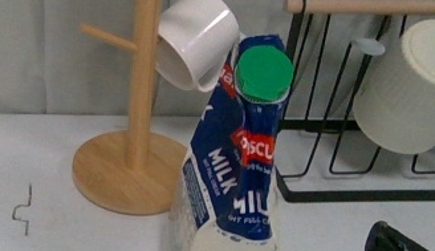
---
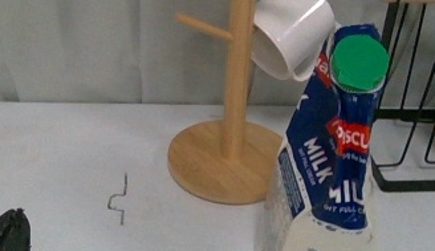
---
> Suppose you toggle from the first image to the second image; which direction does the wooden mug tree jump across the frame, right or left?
Right.
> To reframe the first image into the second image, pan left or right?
Left.
